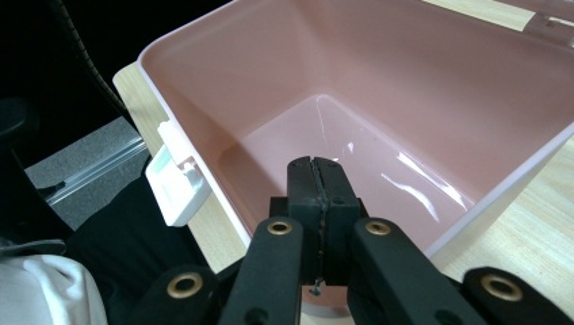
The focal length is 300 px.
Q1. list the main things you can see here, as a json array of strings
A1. ["pink plastic bin", "white latch", "black gripper", "light wood table", "white cloth"]

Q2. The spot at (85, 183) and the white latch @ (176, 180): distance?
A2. ~51.9 in

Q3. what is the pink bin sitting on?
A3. a light wood table

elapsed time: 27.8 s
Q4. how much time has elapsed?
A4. 27.8 s

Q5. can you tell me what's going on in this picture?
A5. a black gripper is held over an empty pink plastic bin with a white latch on its side, sitting on a light wood surface.

